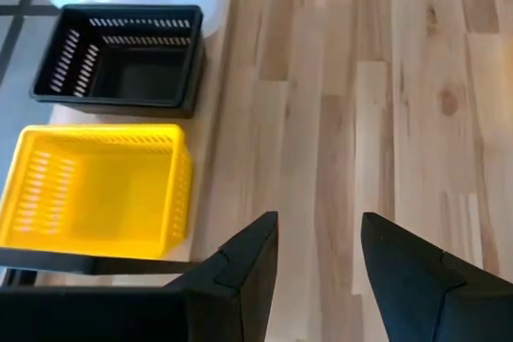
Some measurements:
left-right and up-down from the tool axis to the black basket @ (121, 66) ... Left by 0.246 m / up by 0.051 m
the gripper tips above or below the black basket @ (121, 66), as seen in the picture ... Below
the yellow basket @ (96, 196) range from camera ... 0.344 m
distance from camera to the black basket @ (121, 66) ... 0.406 m
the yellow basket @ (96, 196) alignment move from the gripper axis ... Left by 0.238 m / down by 0.086 m
